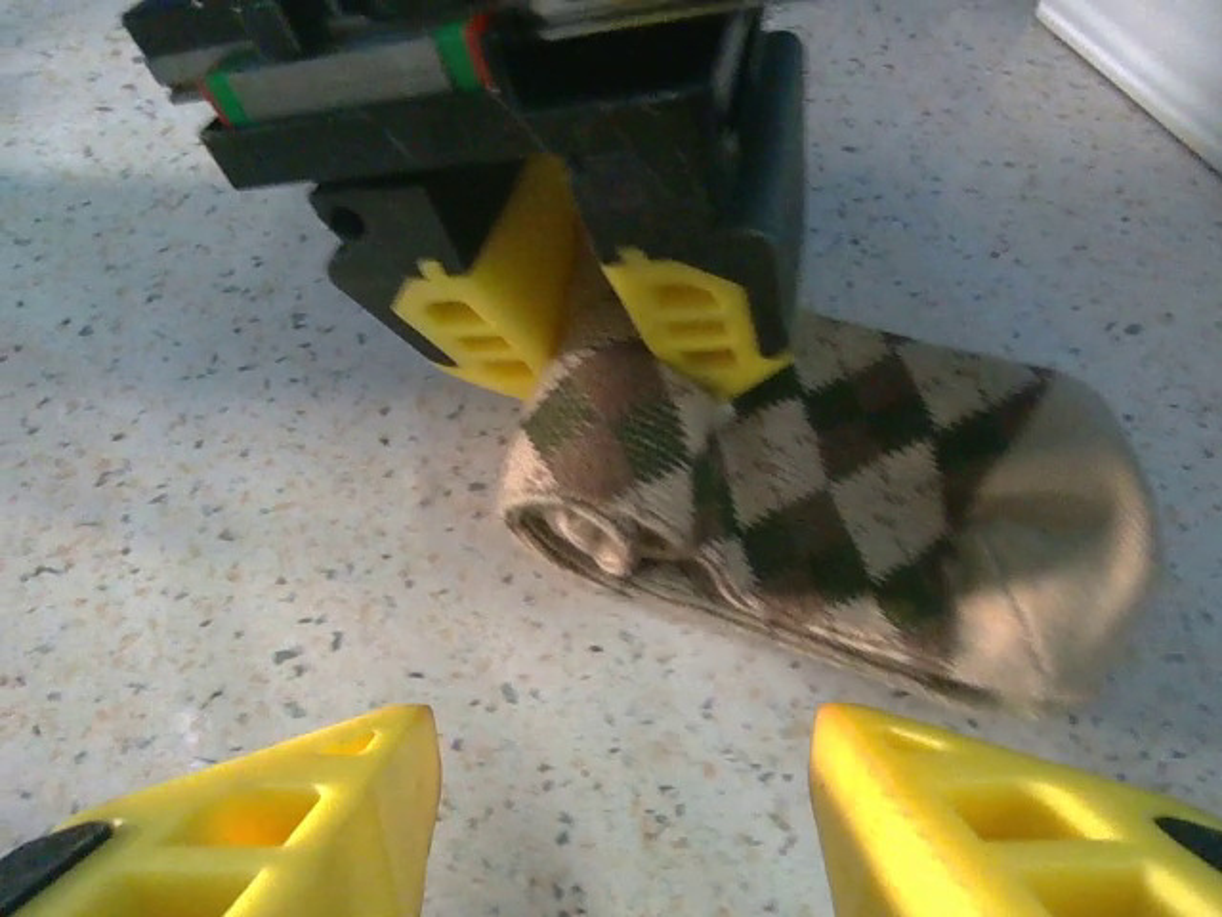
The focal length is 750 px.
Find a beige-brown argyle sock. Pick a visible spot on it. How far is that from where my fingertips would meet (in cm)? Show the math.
Where the fingertips would meet: at (625, 744), depth ≈ 9.3 cm
Beige-brown argyle sock: at (923, 514), depth ≈ 15.4 cm
Forward = object depth − fingertip depth = 15.4 − 9.3 = 6.1 cm
Right of the fingertips ≈ 6.3 cm
Down from the fingertips ≈ -2.5 cm
Straight-line distance = √(forward² + right² + down²) = √(6.1² + 6.3² + (-2.5)²) = 9.1 cm
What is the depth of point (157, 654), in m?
0.154
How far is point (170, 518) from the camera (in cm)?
16.7
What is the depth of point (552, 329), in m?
0.139
